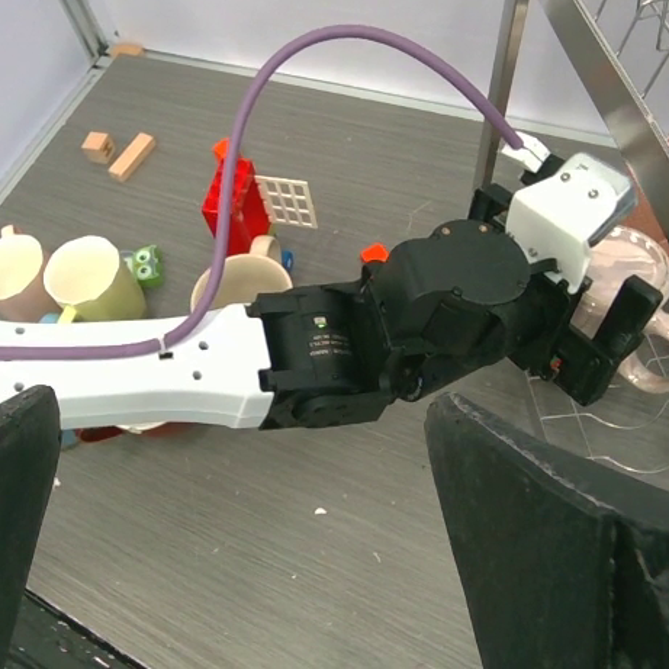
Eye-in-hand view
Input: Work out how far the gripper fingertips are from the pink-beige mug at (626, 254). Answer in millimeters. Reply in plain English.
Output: Looks like 398 mm.
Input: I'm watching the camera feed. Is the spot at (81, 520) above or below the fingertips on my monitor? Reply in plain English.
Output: The spot at (81, 520) appears below the fingertips in the image.
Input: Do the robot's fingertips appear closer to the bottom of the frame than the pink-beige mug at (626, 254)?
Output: Yes.
